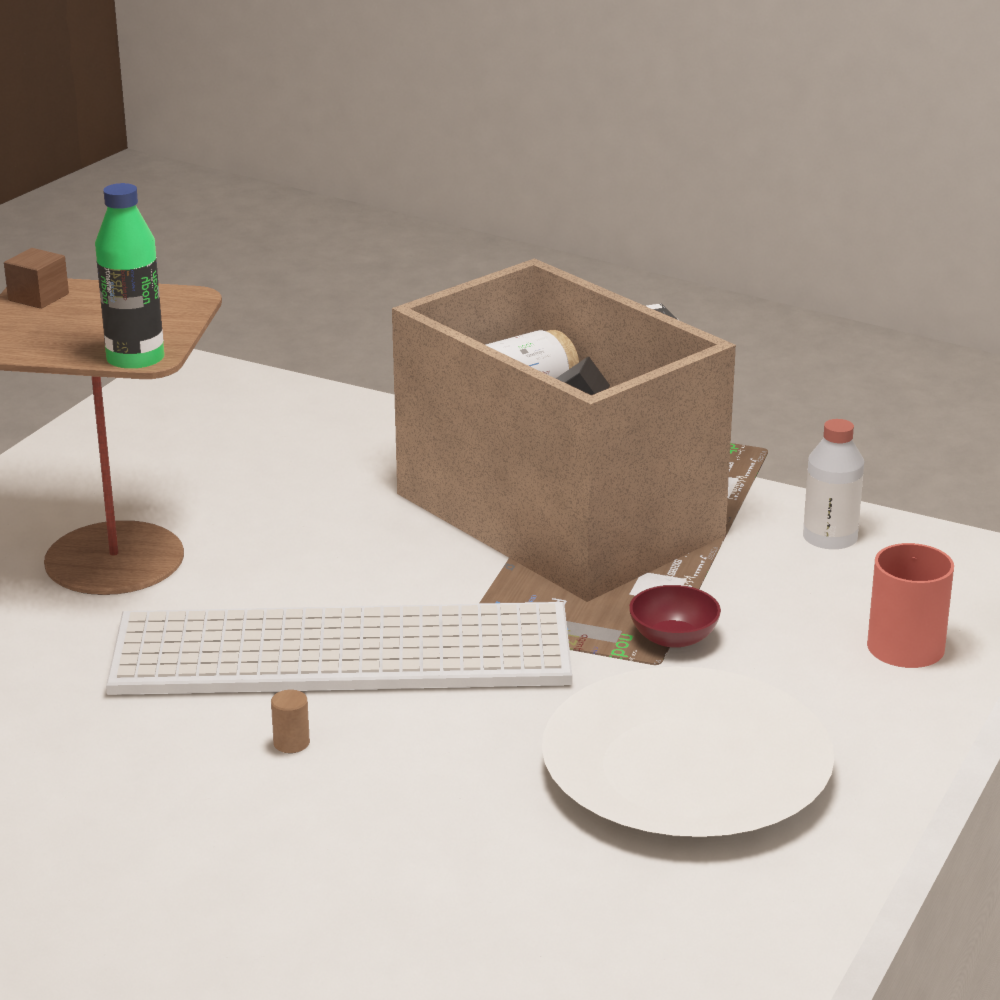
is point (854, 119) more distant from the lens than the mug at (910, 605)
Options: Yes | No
Yes

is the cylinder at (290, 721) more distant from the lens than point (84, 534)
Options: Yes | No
No

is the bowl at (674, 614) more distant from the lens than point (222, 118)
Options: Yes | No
No

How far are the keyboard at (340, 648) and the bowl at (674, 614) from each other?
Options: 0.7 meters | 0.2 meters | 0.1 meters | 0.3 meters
0.3 meters

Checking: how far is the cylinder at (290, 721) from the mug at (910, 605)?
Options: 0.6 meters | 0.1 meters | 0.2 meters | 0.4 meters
0.6 meters

